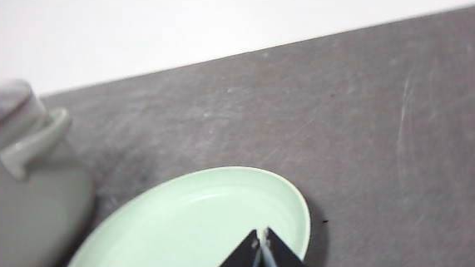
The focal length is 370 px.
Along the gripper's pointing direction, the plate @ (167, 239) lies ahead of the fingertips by 18 cm.
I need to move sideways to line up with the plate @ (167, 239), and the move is 8 cm left.
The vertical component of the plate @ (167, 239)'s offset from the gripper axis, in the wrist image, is 11 cm down.
